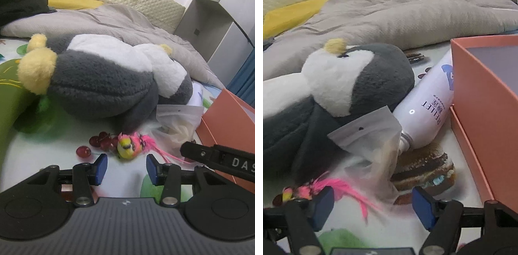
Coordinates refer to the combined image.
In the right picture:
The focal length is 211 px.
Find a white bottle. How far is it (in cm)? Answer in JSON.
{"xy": [429, 107], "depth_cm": 22.9}
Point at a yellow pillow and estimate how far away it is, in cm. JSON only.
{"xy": [290, 16], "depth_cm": 127.4}
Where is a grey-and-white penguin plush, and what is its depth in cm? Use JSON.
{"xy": [301, 118], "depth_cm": 22.5}
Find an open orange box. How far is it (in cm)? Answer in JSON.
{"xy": [511, 123], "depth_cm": 11.2}
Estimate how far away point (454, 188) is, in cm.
20.3
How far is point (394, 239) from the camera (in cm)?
17.8
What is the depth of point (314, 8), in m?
1.27
